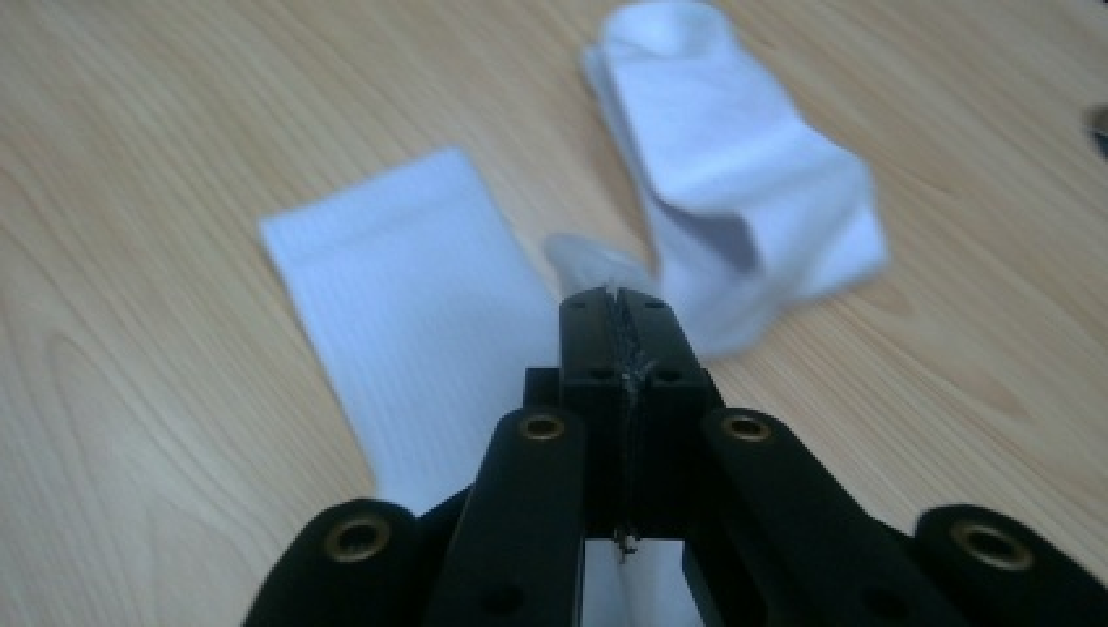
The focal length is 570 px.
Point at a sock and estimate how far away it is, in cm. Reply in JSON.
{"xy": [419, 314], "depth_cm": 17.5}
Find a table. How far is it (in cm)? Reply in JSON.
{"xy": [155, 158], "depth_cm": 18.8}
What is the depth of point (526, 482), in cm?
6.2
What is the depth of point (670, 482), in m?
0.078
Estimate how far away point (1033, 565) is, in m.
0.053
